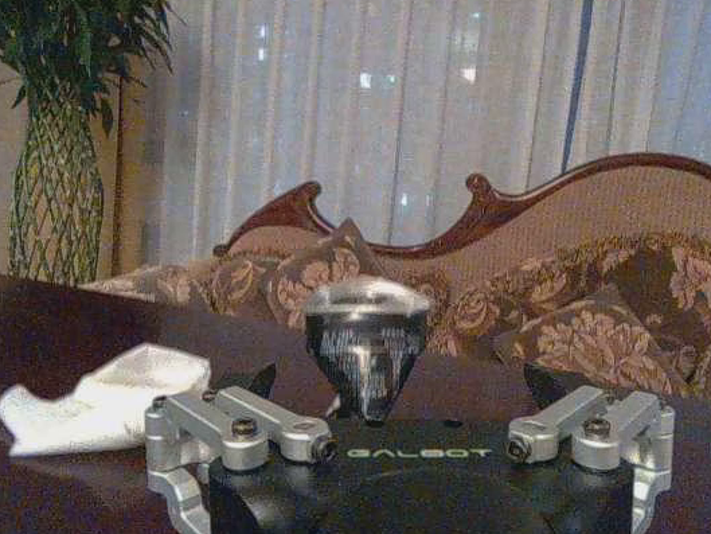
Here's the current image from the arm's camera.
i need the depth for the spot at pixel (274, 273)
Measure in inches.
60.4 inches
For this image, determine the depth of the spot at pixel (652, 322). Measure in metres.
1.261 metres
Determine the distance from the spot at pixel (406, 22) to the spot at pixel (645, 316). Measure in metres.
1.605 metres
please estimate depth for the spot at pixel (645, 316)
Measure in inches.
49.9 inches
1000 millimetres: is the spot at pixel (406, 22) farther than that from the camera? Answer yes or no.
yes
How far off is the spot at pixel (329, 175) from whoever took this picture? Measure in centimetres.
244.3 centimetres
